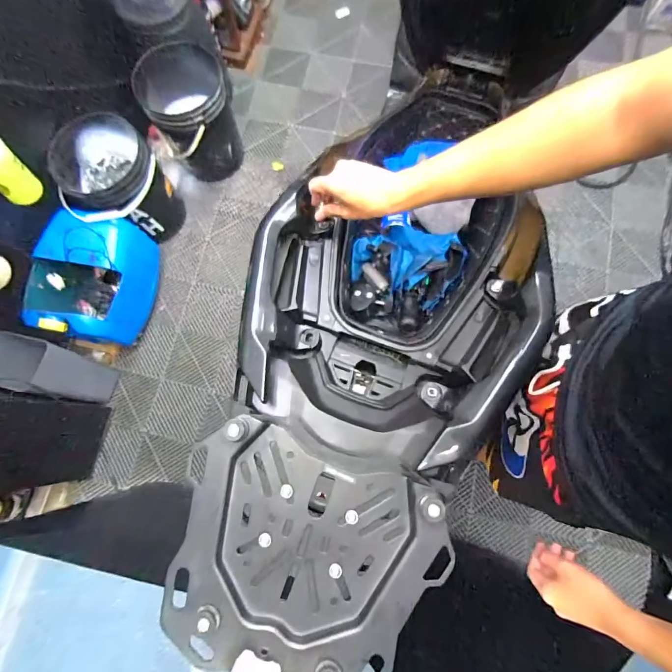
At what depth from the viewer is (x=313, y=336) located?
0.54m

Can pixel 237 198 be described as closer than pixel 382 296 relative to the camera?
No

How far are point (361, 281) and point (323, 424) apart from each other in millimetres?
303

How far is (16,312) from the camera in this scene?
1138mm

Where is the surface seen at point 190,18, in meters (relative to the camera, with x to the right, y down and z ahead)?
(-0.543, -1.183, 1.354)

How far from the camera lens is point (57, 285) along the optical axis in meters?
1.16

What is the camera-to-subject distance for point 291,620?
1.231 feet

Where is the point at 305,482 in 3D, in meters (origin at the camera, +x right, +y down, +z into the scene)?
(-0.034, 0.163, 0.404)

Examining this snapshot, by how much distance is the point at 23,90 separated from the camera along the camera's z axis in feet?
3.69

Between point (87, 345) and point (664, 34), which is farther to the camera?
point (664, 34)

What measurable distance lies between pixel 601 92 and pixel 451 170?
147 millimetres

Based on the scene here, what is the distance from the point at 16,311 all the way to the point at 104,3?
1.03m

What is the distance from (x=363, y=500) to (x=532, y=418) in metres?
0.38

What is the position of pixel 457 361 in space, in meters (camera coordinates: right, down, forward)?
(0.175, 0.037, 0.526)

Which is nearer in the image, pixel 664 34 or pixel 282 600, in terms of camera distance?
pixel 282 600

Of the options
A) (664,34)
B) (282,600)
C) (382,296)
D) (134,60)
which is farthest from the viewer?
(664,34)

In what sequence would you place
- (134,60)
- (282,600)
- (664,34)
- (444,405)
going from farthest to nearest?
(664,34) → (134,60) → (444,405) → (282,600)

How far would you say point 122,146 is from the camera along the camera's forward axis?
1.32 meters

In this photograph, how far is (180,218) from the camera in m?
1.53

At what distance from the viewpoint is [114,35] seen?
1225 mm

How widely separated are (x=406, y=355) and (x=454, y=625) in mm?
575

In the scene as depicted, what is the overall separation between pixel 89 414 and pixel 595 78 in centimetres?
155.6

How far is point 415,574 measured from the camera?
373 millimetres
